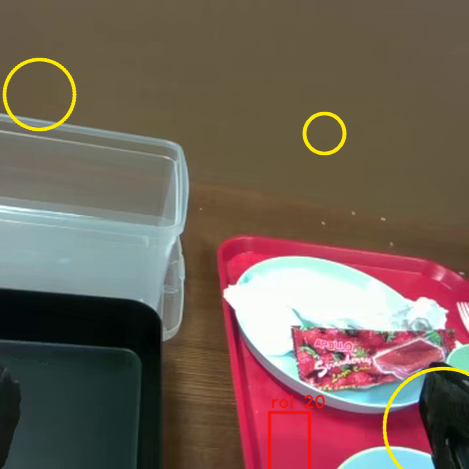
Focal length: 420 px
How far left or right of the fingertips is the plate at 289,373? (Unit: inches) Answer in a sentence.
I'd say 2.1 inches to the right.
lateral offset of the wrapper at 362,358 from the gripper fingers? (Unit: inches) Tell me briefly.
Best guess: 4.4 inches to the right.
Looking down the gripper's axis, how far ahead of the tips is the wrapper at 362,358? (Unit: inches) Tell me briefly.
7.2 inches from the fingertips.
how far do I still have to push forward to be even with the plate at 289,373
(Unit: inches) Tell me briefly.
Approx. 6.7 inches.
